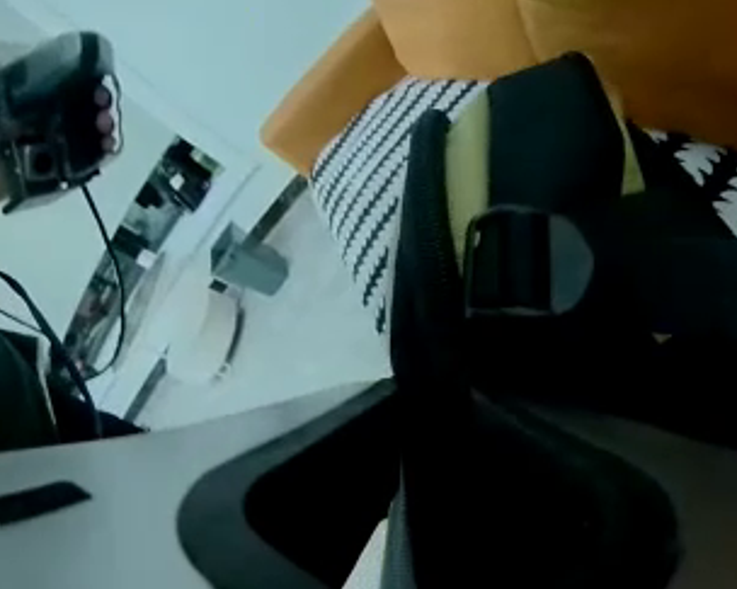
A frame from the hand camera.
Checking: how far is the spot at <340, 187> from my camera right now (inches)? about 27.1 inches
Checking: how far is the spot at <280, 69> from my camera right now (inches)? about 50.4 inches
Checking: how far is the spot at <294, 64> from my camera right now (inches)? about 50.4 inches
